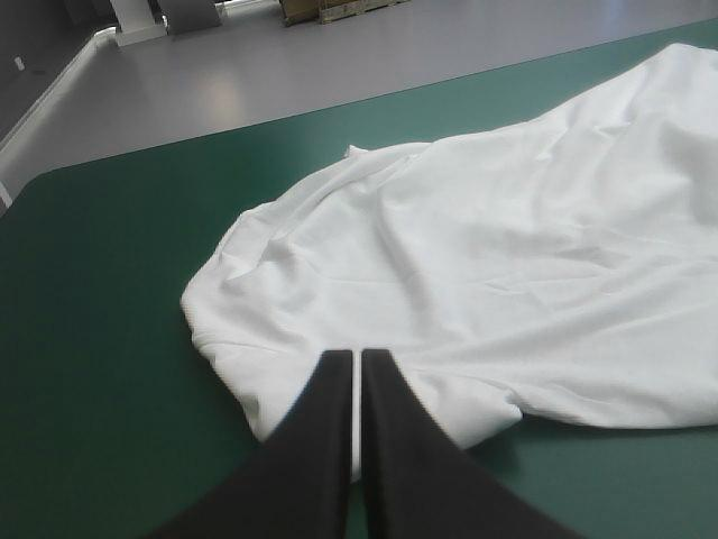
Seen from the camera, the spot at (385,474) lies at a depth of 72 millimetres.
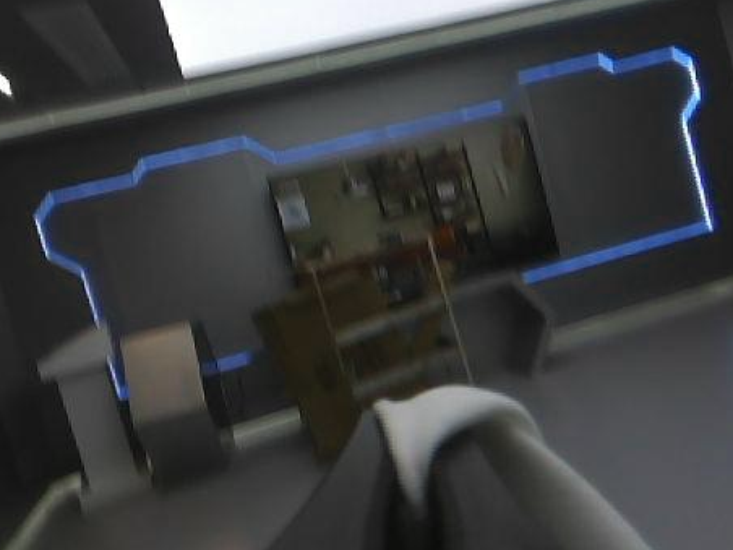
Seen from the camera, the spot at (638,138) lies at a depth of 6267 millimetres.
